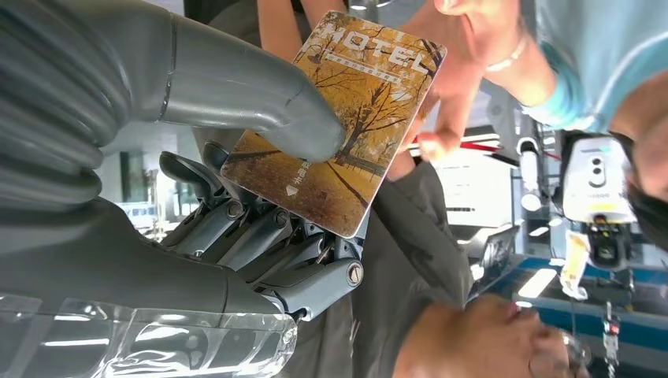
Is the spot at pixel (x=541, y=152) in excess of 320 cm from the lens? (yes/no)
no
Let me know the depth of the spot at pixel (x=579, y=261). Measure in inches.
It's roughly 53.4 in from the lens.
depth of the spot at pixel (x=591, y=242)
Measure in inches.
Roughly 54.6 in from the viewpoint.
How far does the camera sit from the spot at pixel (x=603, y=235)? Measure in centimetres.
I'd estimate 135.2 cm.
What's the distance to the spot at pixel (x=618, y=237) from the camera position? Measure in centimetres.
It's about 131.9 cm away.
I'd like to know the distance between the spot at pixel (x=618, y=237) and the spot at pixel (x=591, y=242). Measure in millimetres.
They're about 92 mm apart.
